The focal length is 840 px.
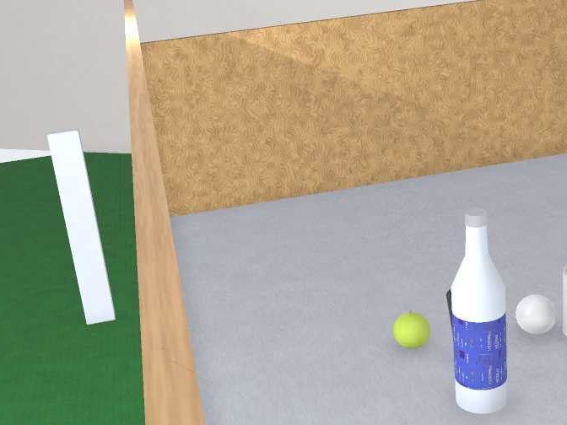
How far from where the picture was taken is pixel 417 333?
1382mm

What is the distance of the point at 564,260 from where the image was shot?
1.68 metres

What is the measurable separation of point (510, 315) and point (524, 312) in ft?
0.32

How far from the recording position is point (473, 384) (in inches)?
47.38

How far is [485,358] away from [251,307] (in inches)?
22.32

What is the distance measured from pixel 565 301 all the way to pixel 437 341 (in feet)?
0.73

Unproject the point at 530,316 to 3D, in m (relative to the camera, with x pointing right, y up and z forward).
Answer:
(0.410, -0.173, 1.381)

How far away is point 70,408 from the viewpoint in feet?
8.59

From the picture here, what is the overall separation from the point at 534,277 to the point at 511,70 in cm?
80.0

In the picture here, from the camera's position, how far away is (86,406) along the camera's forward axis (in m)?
2.62

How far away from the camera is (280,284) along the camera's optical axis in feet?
5.62

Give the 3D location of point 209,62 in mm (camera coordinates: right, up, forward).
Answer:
(-182, 369, 2071)

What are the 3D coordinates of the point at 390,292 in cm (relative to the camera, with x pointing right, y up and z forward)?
(20.8, -15.5, 162.6)

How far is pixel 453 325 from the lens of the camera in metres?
1.21

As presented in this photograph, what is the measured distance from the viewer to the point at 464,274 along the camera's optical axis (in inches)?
45.89

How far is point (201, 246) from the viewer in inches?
77.20
